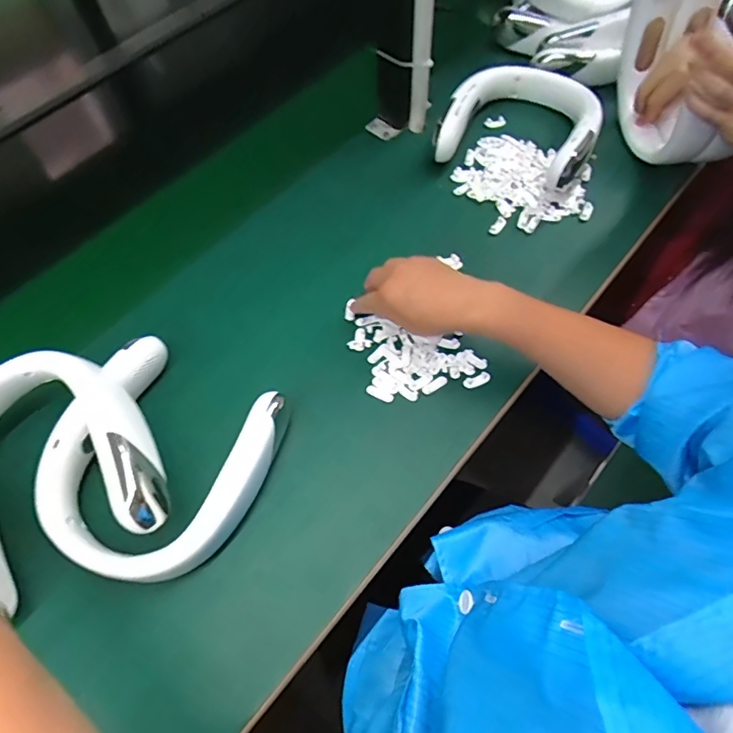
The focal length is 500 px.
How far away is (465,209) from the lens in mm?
642

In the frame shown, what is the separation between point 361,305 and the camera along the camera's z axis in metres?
0.532

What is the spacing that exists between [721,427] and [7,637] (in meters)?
0.487

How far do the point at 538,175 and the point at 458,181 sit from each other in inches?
4.06

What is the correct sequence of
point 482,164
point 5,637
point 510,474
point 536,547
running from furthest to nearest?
1. point 510,474
2. point 482,164
3. point 536,547
4. point 5,637

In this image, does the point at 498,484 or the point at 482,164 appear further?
the point at 498,484

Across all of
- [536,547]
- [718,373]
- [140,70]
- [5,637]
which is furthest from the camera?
[140,70]

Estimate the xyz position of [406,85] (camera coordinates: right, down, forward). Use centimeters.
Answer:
(5.2, -36.6, 65.5)

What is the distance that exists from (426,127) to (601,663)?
67.1 centimetres

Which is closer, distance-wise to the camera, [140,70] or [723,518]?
[723,518]

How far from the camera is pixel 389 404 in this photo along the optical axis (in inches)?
20.62

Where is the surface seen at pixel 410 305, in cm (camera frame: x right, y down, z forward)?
(4.2, -5.8, 47.6)

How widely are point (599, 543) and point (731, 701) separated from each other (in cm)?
15.4

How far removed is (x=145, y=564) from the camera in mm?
425

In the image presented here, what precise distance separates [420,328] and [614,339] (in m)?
0.176

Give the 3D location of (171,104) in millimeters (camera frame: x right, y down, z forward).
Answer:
(-635, -850, 1633)

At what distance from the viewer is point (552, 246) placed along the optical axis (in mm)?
655

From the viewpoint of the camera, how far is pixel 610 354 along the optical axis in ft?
1.471

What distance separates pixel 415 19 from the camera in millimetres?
573

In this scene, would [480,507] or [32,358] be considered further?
[480,507]

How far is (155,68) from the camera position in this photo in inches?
60.08

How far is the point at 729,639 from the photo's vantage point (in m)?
0.204

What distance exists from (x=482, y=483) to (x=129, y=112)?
1.655 metres
